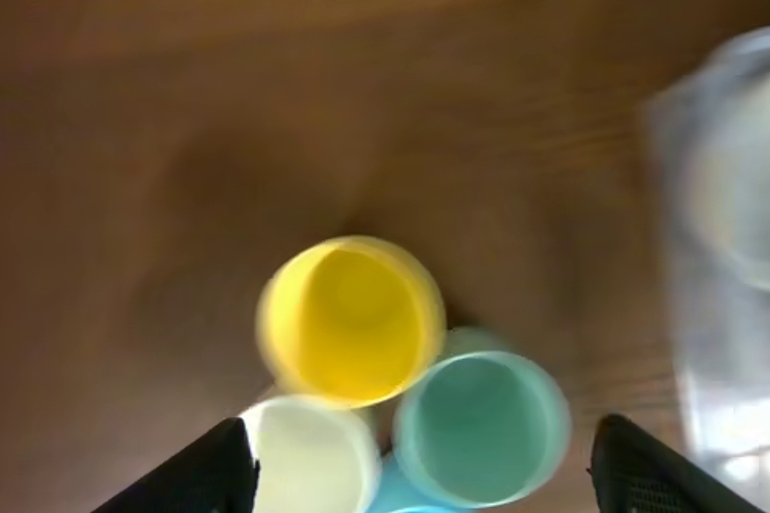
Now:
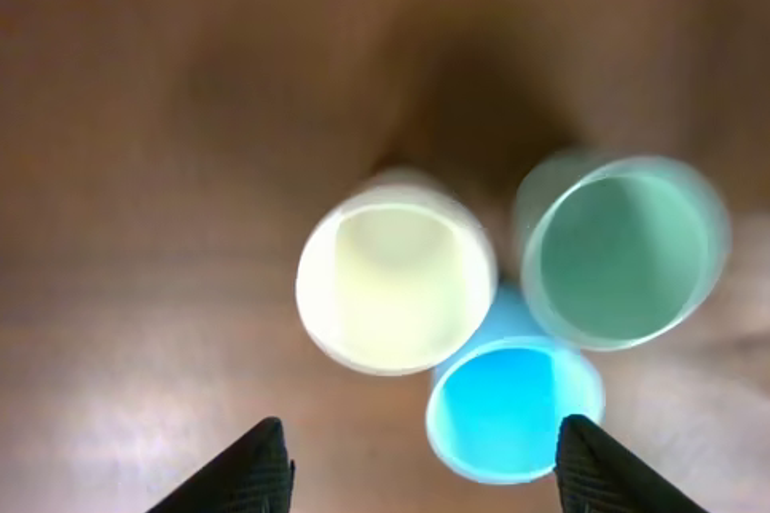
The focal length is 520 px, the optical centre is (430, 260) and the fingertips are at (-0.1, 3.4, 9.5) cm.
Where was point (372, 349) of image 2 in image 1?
out of view
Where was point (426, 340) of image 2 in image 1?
out of view
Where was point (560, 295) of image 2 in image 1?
[441, 462]
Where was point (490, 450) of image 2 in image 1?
out of view
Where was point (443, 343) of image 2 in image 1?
out of view
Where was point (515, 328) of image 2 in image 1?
[405, 501]
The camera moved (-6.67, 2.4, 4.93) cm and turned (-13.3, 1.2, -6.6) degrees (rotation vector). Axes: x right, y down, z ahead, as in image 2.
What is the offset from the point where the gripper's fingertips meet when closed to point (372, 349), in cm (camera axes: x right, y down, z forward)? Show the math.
In image 1: out of view, so can't triangulate
Estimated depth ≈ 22.6 cm
Right of the camera = (x - centre x) × depth / focal length = (372 - 430) × 22.6 / 520 = -2.5 cm
Down from the camera = (y - centre y) × depth / focal length = (349 - 260) × 22.6 / 520 = 3.9 cm
From the fingertips = (right, down, depth) - fingertips = (-2.5, 3.9, 22.6) - (-0.1, 3.4, 9.5) = (-2.4, 0.5, 13.1) cm
Is that point where the fingertips would close? no
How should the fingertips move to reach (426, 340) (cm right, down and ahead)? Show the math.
In image 1: out of view, so can't triangulate
Estimated depth ≈ 22.7 cm
Right of the camera = (x - centre x) × depth / focal length = (426 - 430) × 22.7 / 520 = -0.2 cm
Down from the camera = (y - centre y) × depth / focal length = (340 - 260) × 22.7 / 520 = 3.5 cm
From the fingertips = (right, down, depth) - fingertips = (-0.2, 3.5, 22.7) - (-0.1, 3.4, 9.5) = (-0.1, 0.1, 13.2) cm
Is that point where the fingertips would close? no
